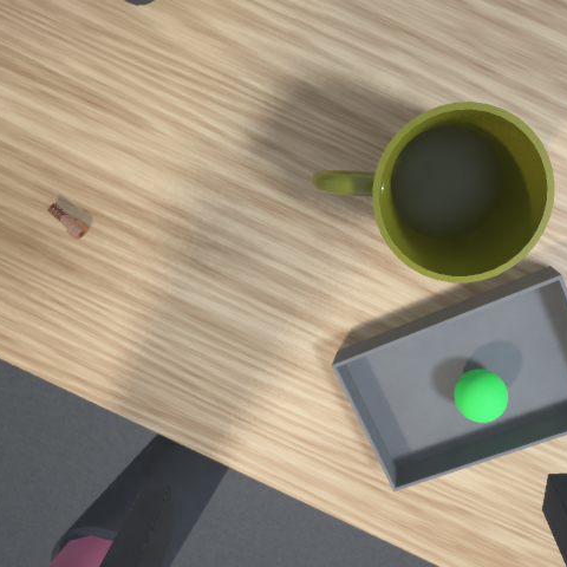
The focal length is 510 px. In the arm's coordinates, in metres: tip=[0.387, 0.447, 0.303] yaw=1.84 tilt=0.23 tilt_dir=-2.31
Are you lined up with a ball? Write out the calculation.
Ball: pixel (481, 396)
Going straight down, the gripper lands at: (392, 295)
Gap right in the picture ≈ 0.057 m
Gap up in the picture ≈ -0.057 m
Picture right, in the arm's axes = (cos(yaw), sin(yaw)) = (cos(1.84), sin(1.84)) = (-0.266, 0.964)
Picture up, in the arm's axes = (-sin(yaw), cos(yaw)) = (-0.964, -0.266)
Move = gap right * picture right + gap up * picture up = 0.057 * (-0.266, 0.964) + (-0.057) * (-0.964, -0.266) = (0.040, 0.070) m
New position = tip + move = (0.387, 0.447) + (0.040, 0.070) = (0.427, 0.517) m
Length of the move = sqrt(0.040^2 + 0.070^2) = 0.081 m
Lined up (within 0.02 m)? 0.081 >= 0.02, so no
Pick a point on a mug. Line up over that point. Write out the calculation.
Mug: pixel (457, 191)
Going straight down, the gripper lands at: (392, 295)
Gap right in the picture ≈ 0.043 m
Gap up in the picture ≈ 0.069 m
Picture right, in the arm's axes = (cos(yaw), sin(yaw)) = (cos(1.84), sin(1.84)) = (-0.266, 0.964)
Picture up, in the arm's axes = (-sin(yaw), cos(yaw)) = (-0.964, -0.266)
Move = gap right * picture right + gap up * picture up = 0.043 * (-0.266, 0.964) + 0.069 * (-0.964, -0.266) = (-0.078, 0.023) m
New position = tip + move = (0.387, 0.447) + (-0.078, 0.023) = (0.309, 0.470) m
Length of the move = sqrt((-0.078)^2 + 0.023^2) = 0.081 m
Lined up before the move (within 0.02 m)? 0.081 >= 0.02, so no
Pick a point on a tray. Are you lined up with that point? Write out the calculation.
Tray: pixel (491, 340)
Going straight down, the gripper lands at: (392, 295)
Gap right in the picture ≈ 0.067 m
Gap up in the picture ≈ -0.032 m
Picture right, in the arm's axes = (cos(yaw), sin(yaw)) = (cos(1.84), sin(1.84)) = (-0.266, 0.964)
Picture up, in the arm's axes = (-sin(yaw), cos(yaw)) = (-0.964, -0.266)
Move = gap right * picture right + gap up * picture up = 0.067 * (-0.266, 0.964) + (-0.032) * (-0.964, -0.266) = (0.013, 0.073) m
New position = tip + move = (0.387, 0.447) + (0.013, 0.073) = (0.400, 0.520) m
Length of the move = sqrt(0.013^2 + 0.073^2) = 0.074 m
Lined up (within 0.02 m)? 0.074 >= 0.02, so no
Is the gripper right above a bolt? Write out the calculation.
Bolt: pixel (69, 221)
Going straight down, the gripper lands at: (392, 295)
Gap right in the picture ≈ -0.224 m
Gap up in the picture ≈ 0.056 m
Picture right, in the arm's axes = (cos(yaw), sin(yaw)) = (cos(1.84), sin(1.84)) = (-0.266, 0.964)
Picture up, in the arm's axes = (-sin(yaw), cos(yaw)) = (-0.964, -0.266)
Move = gap right * picture right + gap up * picture up = -0.224 * (-0.266, 0.964) + 0.056 * (-0.964, -0.266) = (0.006, -0.231) m
New position = tip + move = (0.387, 0.447) + (0.006, -0.231) = (0.393, 0.216) m
Length of the move = sqrt(0.006^2 + (-0.231)^2) = 0.231 m
Lined up (within 0.02 m)? 0.231 >= 0.02, so no
